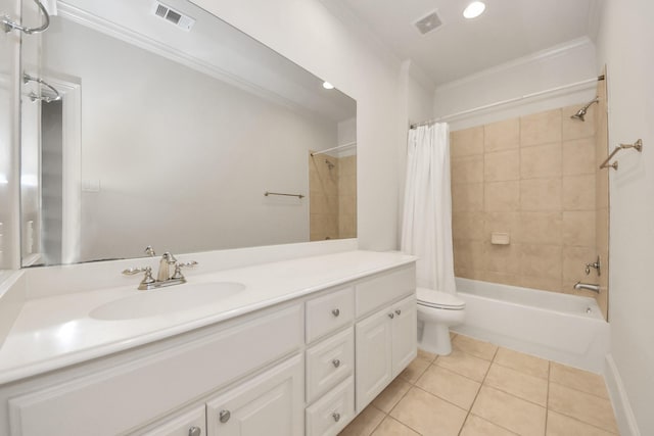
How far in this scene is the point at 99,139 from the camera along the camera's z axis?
0.93 metres

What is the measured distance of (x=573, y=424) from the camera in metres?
1.26

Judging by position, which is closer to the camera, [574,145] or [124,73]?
[124,73]

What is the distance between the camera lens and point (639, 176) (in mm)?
1046

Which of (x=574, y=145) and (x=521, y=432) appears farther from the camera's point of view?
(x=574, y=145)

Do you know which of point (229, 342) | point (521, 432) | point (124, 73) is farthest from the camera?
point (521, 432)

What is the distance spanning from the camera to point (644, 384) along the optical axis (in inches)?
38.6

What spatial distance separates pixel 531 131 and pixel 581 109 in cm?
37

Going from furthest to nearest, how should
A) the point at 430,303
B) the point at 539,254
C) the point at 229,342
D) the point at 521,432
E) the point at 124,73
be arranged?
the point at 539,254 > the point at 430,303 > the point at 521,432 > the point at 124,73 > the point at 229,342

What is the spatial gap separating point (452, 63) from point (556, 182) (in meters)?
1.45

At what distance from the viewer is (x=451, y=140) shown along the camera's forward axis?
2814mm

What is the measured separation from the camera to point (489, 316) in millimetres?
2070

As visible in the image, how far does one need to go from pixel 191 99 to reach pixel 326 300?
3.57 feet

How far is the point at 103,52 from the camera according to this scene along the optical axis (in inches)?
36.9

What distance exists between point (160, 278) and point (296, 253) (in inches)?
29.6

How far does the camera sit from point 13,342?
0.51m

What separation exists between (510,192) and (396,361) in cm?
202

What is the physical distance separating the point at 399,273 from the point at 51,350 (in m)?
1.39

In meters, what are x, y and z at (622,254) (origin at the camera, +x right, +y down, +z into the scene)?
(1.52, 0.19, 1.30)

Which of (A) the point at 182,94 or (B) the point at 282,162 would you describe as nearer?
(A) the point at 182,94

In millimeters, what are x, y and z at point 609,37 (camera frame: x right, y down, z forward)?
(1704, -1091, 1522)

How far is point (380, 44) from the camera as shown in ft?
7.09

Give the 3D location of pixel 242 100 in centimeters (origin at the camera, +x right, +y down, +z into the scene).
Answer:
(-45, -63, 135)
